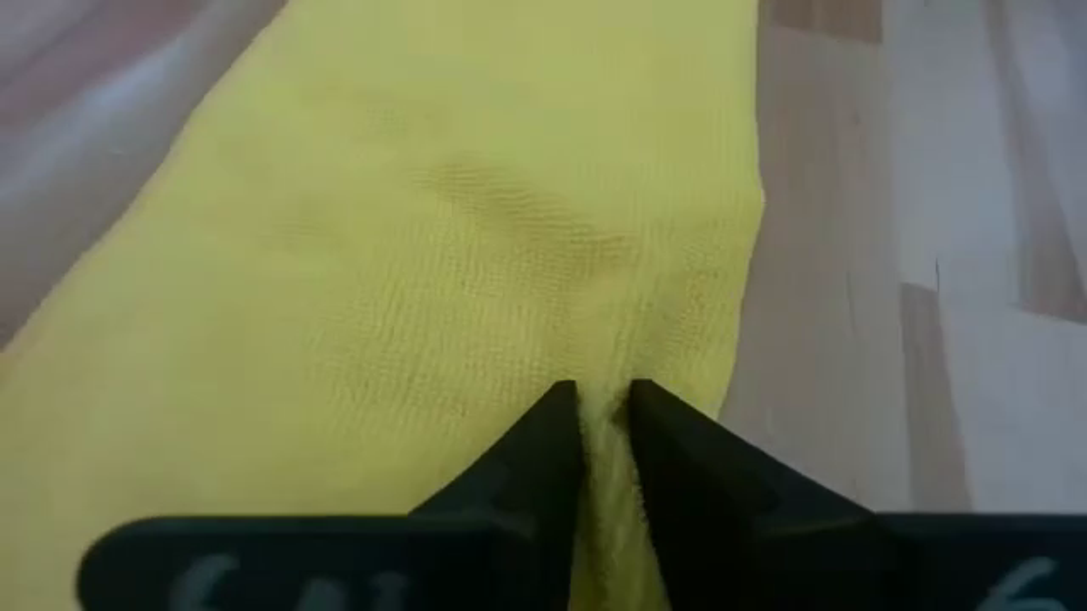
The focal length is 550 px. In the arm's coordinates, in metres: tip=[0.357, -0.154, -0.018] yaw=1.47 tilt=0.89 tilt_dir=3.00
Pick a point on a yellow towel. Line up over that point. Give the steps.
Yellow towel: pixel (439, 223)
Spot straight below the gripper: (599, 406)
Gap right in the picture: about -0.034 m
Gap up in the picture: about 0.040 m
Picture right, in the arm's axes = (cos(yaw), sin(yaw)) = (cos(1.47), sin(1.47)) = (0.101, 0.995)
Picture up, in the arm's axes = (-sin(yaw), cos(yaw)) = (-0.995, 0.101)
Move = gap right * picture right + gap up * picture up = -0.034 * (0.101, 0.995) + 0.040 * (-0.995, 0.101) = (-0.043, -0.030) m
Target = tip + move = (0.357, -0.154) + (-0.043, -0.030) = (0.314, -0.184) m
Length of the move = sqrt((-0.043)^2 + (-0.030)^2) = 0.052 m
Lined up already (within 0.02 m)? 0.052 >= 0.02, so no
